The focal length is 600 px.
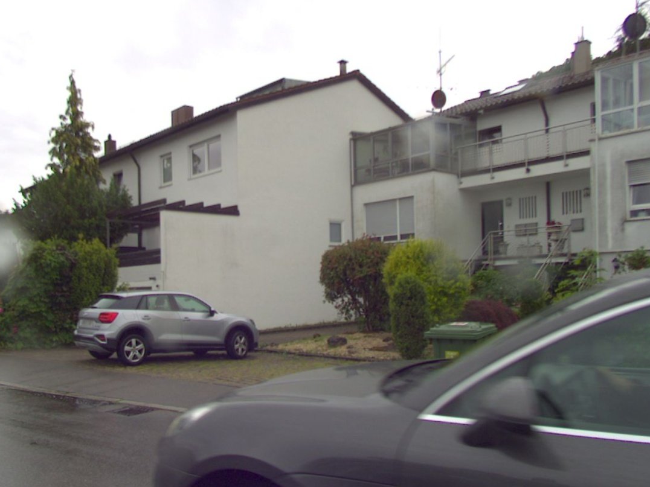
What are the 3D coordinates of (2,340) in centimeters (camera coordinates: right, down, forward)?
(-795, 231, 1378)

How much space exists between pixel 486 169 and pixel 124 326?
17.0 metres

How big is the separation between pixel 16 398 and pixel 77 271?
3.50 meters

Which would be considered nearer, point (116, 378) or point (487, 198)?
point (116, 378)

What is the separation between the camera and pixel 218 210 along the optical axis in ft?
66.3

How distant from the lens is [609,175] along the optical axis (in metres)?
18.6

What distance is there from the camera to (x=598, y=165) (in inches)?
736

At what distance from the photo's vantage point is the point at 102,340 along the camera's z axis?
435 inches

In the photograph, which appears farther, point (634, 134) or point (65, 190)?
point (65, 190)

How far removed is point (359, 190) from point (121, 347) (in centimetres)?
1489

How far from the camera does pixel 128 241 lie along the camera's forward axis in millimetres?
24130

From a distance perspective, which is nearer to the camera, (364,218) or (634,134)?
(634,134)

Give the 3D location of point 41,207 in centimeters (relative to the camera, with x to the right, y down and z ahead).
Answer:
(-1005, -131, 2031)

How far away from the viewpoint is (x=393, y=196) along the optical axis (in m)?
23.4

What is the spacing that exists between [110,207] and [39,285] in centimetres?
768

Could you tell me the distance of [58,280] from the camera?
14.8 m

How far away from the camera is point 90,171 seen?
2394 cm

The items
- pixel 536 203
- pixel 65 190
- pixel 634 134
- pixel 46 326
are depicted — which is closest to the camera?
pixel 46 326

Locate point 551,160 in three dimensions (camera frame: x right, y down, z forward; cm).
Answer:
(721, -256, 2129)

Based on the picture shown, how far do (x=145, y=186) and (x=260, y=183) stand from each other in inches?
243

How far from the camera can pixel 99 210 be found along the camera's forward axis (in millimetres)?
21337

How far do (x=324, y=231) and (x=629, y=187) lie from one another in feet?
31.9

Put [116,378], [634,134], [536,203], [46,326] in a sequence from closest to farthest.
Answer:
[116,378] < [46,326] < [634,134] < [536,203]
